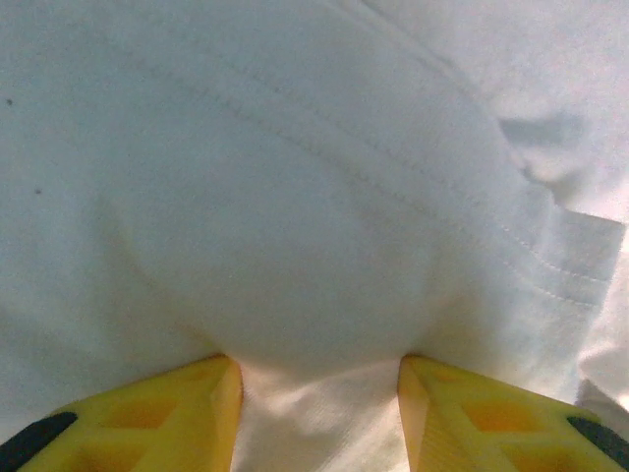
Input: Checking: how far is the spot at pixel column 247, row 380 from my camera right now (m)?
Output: 0.092 m
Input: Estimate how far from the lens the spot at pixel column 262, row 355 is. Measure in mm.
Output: 88 mm
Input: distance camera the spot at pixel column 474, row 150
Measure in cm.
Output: 8.6 cm
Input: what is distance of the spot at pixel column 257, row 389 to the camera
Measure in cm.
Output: 9.3 cm
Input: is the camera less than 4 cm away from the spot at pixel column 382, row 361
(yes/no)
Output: no
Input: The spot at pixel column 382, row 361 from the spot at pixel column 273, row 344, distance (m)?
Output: 0.029 m
